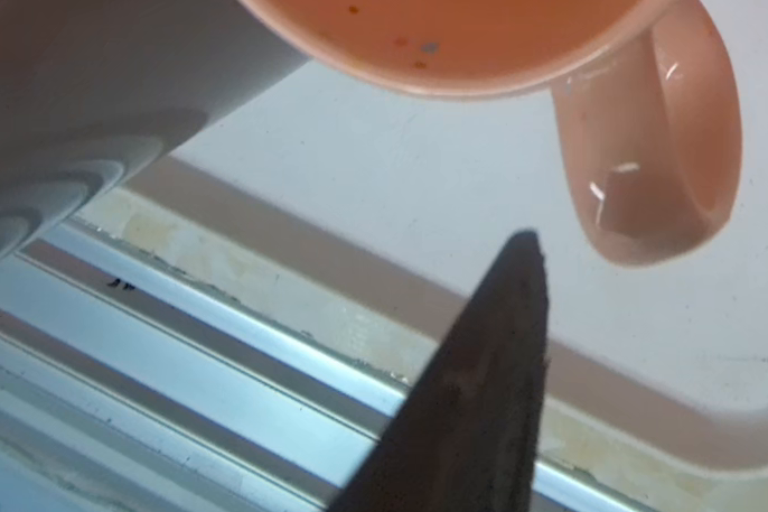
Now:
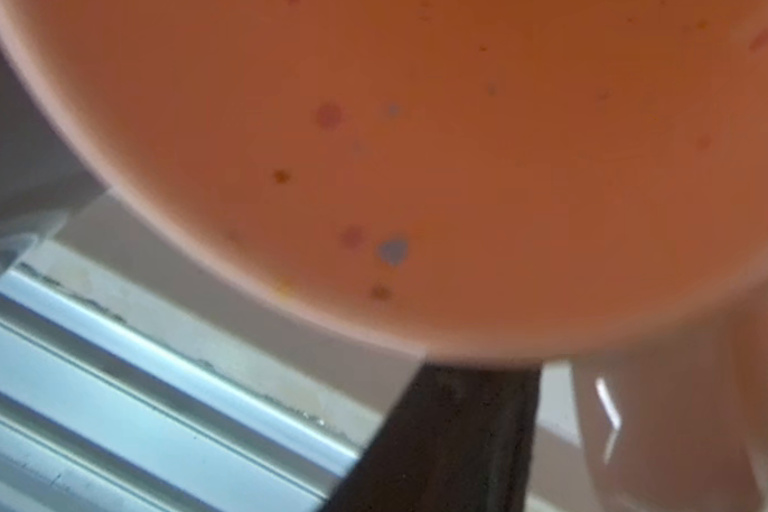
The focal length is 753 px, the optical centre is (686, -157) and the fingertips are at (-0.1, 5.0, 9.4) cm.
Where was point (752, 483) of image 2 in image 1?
[691, 208]
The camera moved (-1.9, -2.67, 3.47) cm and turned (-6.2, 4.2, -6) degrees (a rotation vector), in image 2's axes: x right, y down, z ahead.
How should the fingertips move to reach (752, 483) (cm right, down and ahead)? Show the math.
In image 1: (691, 208)
Lens distortion: small
Corrected for the turn = (691, 208) rotated by (6.2, -4.2, 6) degrees = (604, 109)
Shift in y = 109 - 483 = -374 px
Pixels from centre = 109 - (-157) = 266 px
Depth = (focal length * move down - pixels from centre * move ahead) / shift = (753 * (-2.67) - 266 * 3.47) / (-374) = (-2010.51 - 923.02) / (-374) = -2933.53 / (-374) = 7.8 cm
Right of the camera ~ 0.7 cm
Down from the camera ~ 6.3 cm
From the fingertips = (right, down, depth) - fingertips = (0.7, 6.3, 7.8) - (-0.1, 5.0, 9.4) = (0.8, 1.3, -1.6) cm
Would the fingertips close on that exact spot? yes
